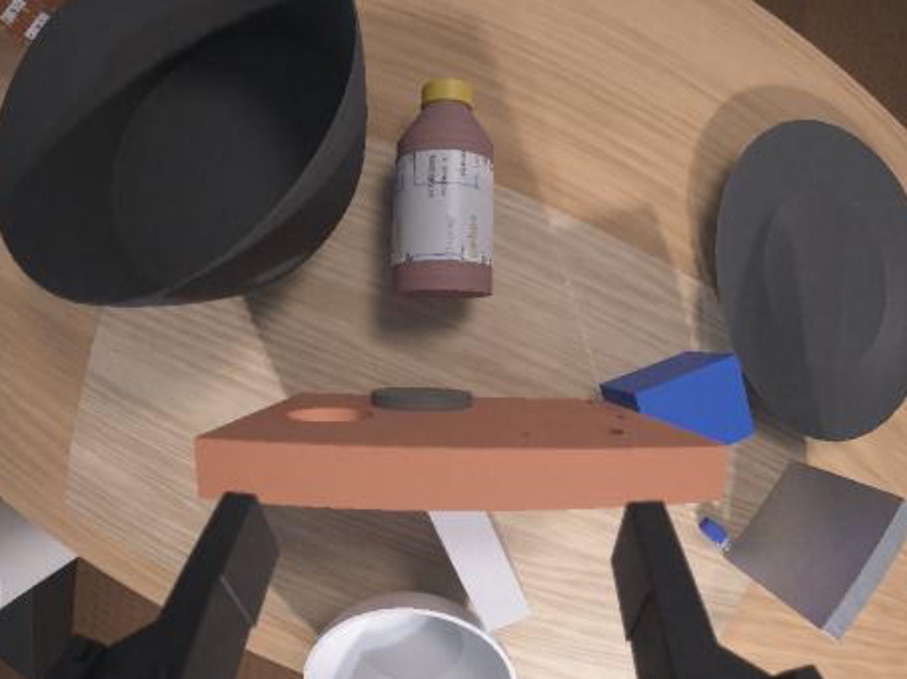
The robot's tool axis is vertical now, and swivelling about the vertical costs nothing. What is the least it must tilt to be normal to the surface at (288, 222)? About 88°.
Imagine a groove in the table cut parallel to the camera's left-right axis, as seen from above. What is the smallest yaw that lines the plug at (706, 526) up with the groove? About 40°.
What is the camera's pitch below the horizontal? About 88°.
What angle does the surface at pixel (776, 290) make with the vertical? About 89°.
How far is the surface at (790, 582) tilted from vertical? About 0°.
